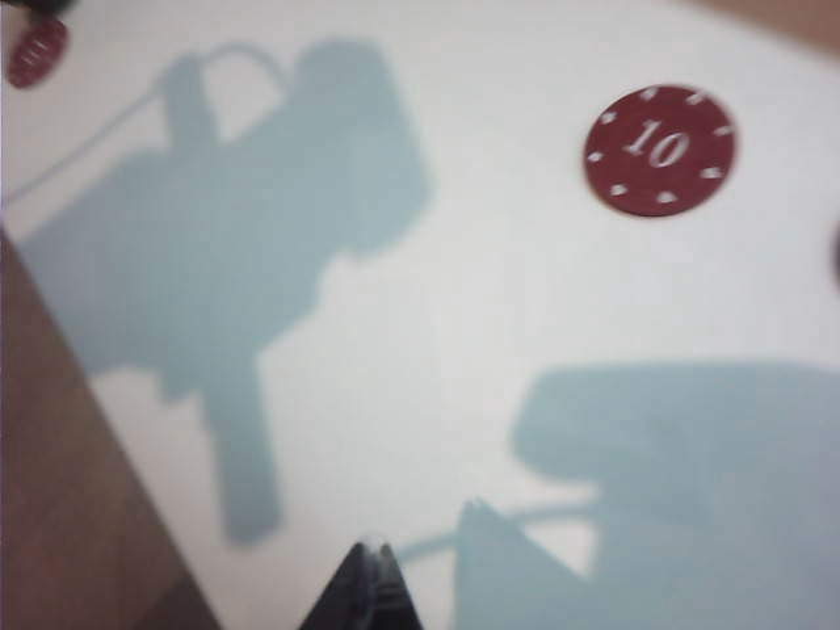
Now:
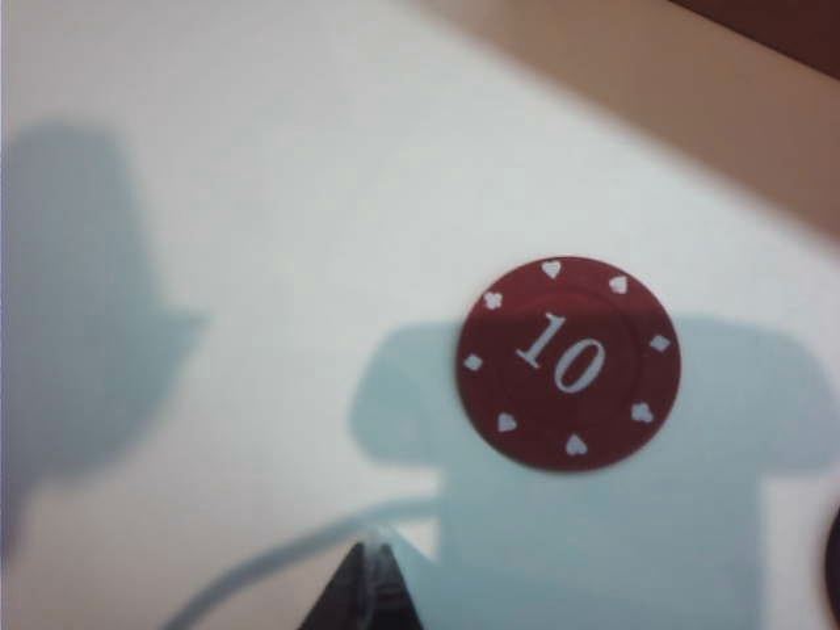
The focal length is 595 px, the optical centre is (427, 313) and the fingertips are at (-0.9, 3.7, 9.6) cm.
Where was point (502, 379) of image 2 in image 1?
[615, 164]
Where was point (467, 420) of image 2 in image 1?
[591, 192]
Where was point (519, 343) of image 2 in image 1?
[627, 141]
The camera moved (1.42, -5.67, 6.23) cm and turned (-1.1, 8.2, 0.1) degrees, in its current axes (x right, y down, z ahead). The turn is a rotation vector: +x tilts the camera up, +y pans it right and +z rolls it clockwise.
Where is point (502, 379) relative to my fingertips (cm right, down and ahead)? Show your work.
Match in image 1: (615, 164)
Lens distortion: small
With the camera's turn undone = (615, 164) rotated by (1.1, -8.2, -0.1) degrees = (525, 157)
Parallax in y = 157 - 379 = -222 px
Pixels from centre = 157 - 313 = -156 px
Depth = (focal length · move down - pixels from centre · move ahead) / parallax = (595 · (-5.67) - (-156) · 6.23) / (-222) = (-3373.65 - (-971.88)) / (-222) = -2401.77 / (-222) = 10.8 cm
Right of the camera = (x - centre x) · depth / focal length = (502 - 427) · 10.8 / 595 = 1.4 cm
Down from the camera = (y - centre y) · depth / focal length = (379 - 313) · 10.8 / 595 = 1.2 cm
Offset = (right, down, depth) - fingertips = (1.4, 1.2, 10.8) - (-0.9, 3.7, 9.6) = (2.3, -2.5, 1.2) cm
Between the fingers? no
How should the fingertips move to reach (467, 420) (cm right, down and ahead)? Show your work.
Match in image 1: (591, 192)
Lens distortion: small
With the camera's turn undone = (591, 192) rotated by (1.1, -8.2, -0.1) degrees = (503, 183)
Parallax in y = 183 - 420 = -237 px
Pixels from centre = 183 - 313 = -130 px
Depth = (focal length · move down - pixels from centre · move ahead) / parallax = (595 · (-5.67) - (-130) · 6.23) / (-237) = (-3373.65 - (-809.9)) / (-237) = -2563.75 / (-237) = 10.8 cm
Right of the camera = (x - centre x) · depth / focal length = (467 - 427) · 10.8 / 595 = 0.7 cm
Down from the camera = (y - centre y) · depth / focal length = (420 - 313) · 10.8 / 595 = 1.9 cm
Offset = (right, down, depth) - fingertips = (0.7, 1.9, 10.8) - (-0.9, 3.7, 9.6) = (1.6, -1.8, 1.2) cm
Between the fingers? no
